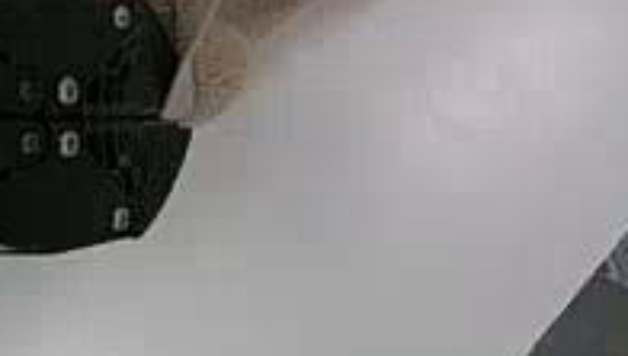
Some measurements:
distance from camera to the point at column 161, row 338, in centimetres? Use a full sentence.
The camera is separated from the point at column 161, row 338 by 30.5cm.

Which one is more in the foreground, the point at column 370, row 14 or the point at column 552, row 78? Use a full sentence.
Looking at the point at column 370, row 14 and the point at column 552, row 78, the camera sits closer to the point at column 370, row 14.

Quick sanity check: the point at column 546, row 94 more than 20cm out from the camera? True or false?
True

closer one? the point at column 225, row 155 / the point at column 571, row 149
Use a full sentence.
From the camera's viewpoint, the closer of the point at column 225, row 155 and the point at column 571, row 149 is the point at column 225, row 155.

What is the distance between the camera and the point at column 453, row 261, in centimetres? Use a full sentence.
Along the camera's viewing axis, the point at column 453, row 261 is 38.1cm out.

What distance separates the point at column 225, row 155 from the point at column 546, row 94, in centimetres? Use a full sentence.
The point at column 546, row 94 lies at a distance from the point at column 225, row 155 of about 19.6cm.

